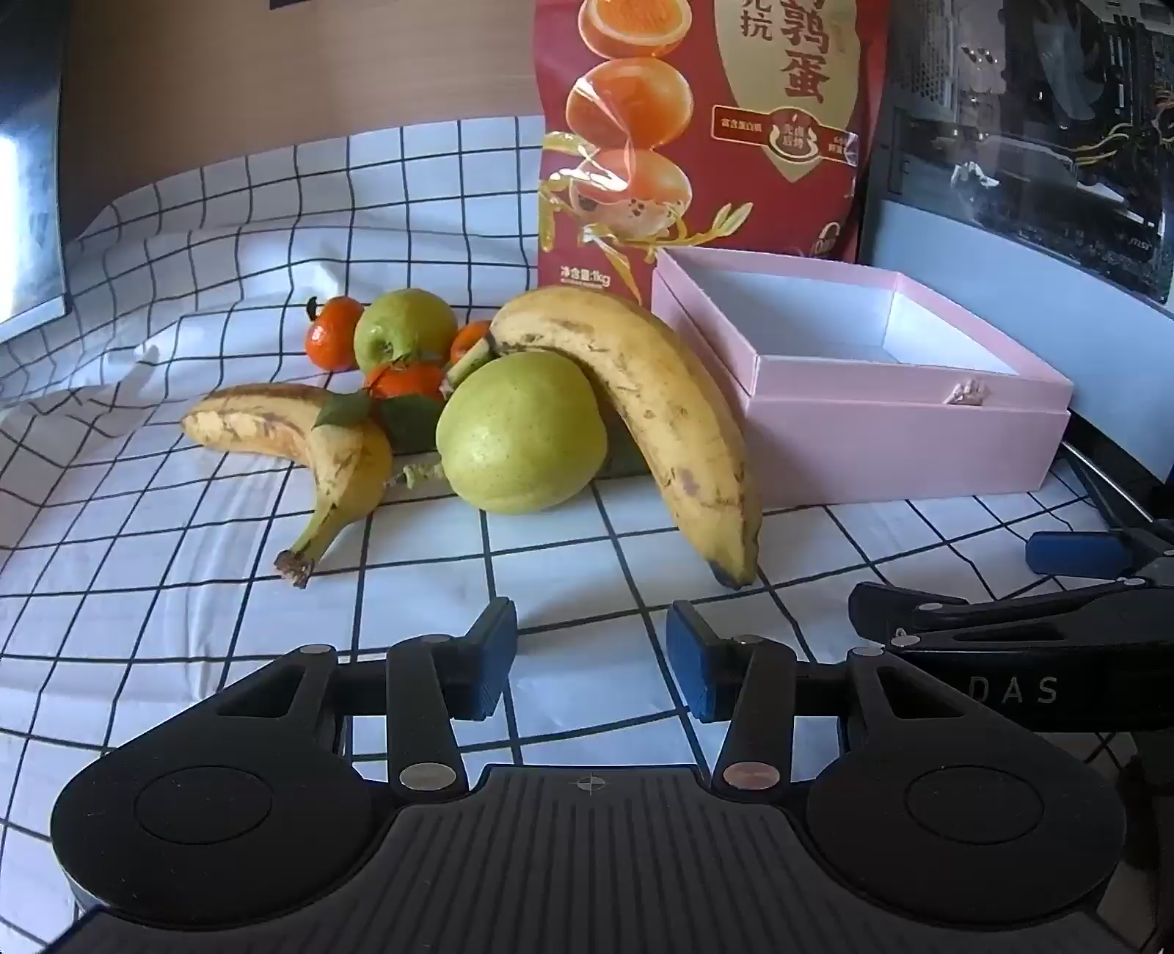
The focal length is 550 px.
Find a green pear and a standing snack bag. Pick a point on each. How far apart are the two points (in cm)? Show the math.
Green pear: pixel (521, 433), depth: about 18.4 cm
Standing snack bag: pixel (704, 125), depth: about 30.6 cm
Gap in the image plane: about 24.5 cm
Depth gap = 30.6 - 18.4 = 12.2 cm
Total distance = sqrt(gap in the image plane^2 + depth gap^2) = sqrt(24.5^2 + 12.2^2) = 27.4 cm
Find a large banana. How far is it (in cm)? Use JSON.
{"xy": [660, 418], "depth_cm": 18.6}
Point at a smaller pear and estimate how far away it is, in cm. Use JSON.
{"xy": [403, 326], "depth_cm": 27.5}
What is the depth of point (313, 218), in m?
0.372
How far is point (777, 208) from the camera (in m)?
0.335
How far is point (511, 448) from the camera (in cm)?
18.4
